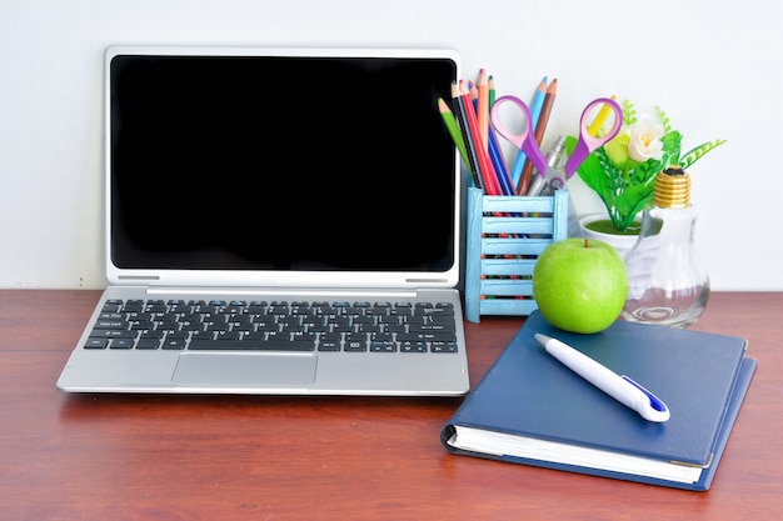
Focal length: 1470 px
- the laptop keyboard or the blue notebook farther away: The laptop keyboard
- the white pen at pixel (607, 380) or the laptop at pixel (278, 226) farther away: The laptop
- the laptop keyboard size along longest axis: 251 mm
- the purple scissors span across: 84 mm
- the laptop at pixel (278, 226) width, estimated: 258 mm
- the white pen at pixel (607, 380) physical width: 14 mm
